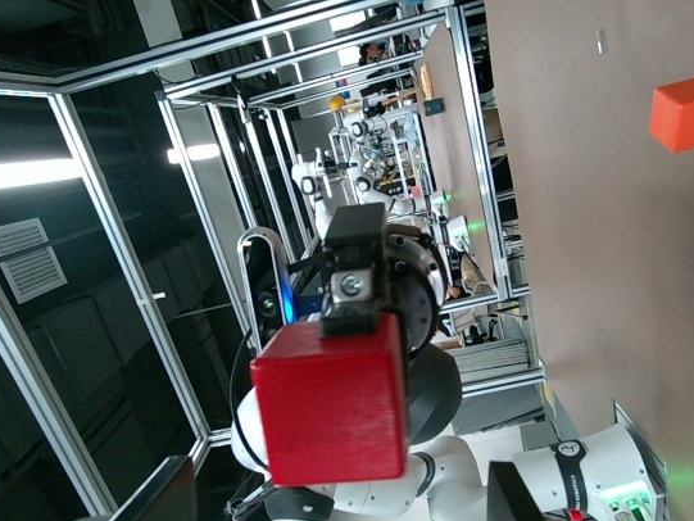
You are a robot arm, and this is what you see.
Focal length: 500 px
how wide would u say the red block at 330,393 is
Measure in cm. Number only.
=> 6.1
